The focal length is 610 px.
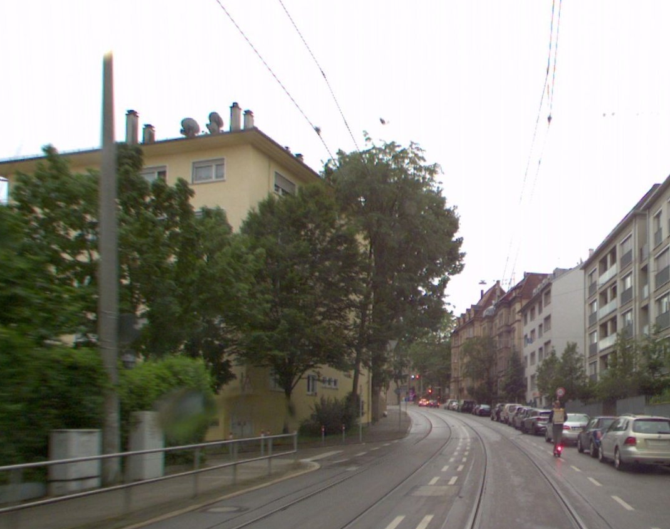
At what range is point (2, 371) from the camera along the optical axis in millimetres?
10810

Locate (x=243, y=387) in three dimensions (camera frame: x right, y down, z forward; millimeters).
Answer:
(-4235, 5998, 31793)

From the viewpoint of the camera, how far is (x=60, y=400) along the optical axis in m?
12.2

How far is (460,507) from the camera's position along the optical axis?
8.84 m

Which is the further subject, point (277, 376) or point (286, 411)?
point (277, 376)

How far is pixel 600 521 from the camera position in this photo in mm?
6978

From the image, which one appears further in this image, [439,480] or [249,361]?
[249,361]

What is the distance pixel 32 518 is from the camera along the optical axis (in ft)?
31.0

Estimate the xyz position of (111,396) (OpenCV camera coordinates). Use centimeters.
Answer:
(-410, 259, 1313)

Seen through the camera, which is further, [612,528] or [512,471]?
[512,471]

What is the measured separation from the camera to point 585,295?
55209 mm

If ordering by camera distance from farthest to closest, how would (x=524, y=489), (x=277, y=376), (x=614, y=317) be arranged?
(x=614, y=317) > (x=277, y=376) > (x=524, y=489)

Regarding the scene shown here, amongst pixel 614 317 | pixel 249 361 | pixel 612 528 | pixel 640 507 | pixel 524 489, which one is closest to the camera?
pixel 612 528

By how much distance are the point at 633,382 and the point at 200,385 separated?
23.9 m

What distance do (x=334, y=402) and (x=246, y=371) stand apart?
9.44 m

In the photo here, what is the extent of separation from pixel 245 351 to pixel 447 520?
28621 mm

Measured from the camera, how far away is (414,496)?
10.1m

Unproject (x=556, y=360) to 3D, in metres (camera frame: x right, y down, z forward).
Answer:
(20.58, 8.25, 54.12)

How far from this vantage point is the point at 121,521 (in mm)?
8577

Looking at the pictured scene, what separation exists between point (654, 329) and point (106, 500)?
35016 mm

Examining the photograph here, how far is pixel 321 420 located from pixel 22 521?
89.3 ft

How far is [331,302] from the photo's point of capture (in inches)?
1513

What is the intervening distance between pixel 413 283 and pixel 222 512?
98.0 ft
